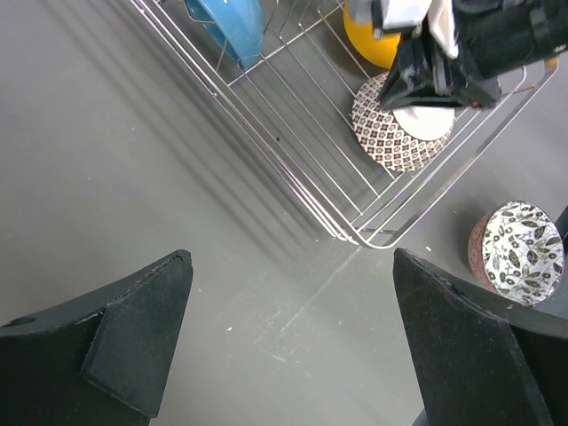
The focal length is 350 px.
- In the picture, is the upturned lattice-patterned bowl at pixel column 383, row 141 further left or further right than the blue bowl at pixel column 235, row 21?
- Right.
- Determine whether a 0.15 meters forward translation of the gripper moves the fingertips beyond the point level with the upturned lattice-patterned bowl at pixel column 383, row 141.
- Nope.
